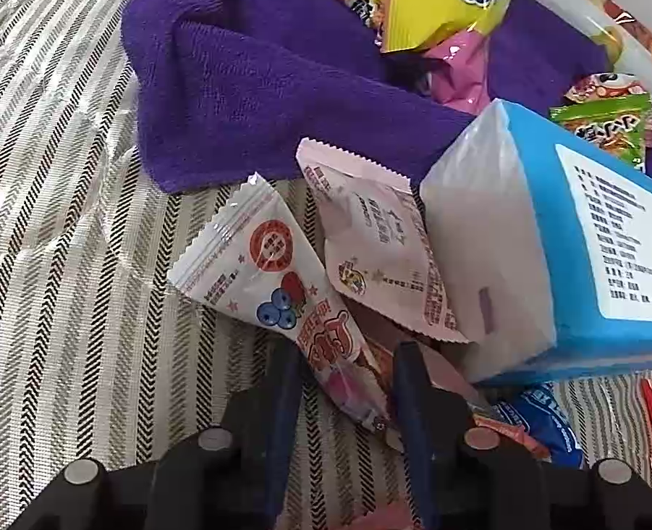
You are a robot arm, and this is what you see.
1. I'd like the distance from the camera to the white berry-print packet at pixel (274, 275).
11 cm
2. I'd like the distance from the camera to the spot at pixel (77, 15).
15 cm
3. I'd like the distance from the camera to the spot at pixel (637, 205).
15 cm
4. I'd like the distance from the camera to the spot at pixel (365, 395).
12 cm
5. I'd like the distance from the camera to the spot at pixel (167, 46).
11 cm
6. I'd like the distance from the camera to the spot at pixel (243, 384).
12 cm
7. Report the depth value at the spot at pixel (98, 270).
12 cm
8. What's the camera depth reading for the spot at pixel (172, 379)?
12 cm
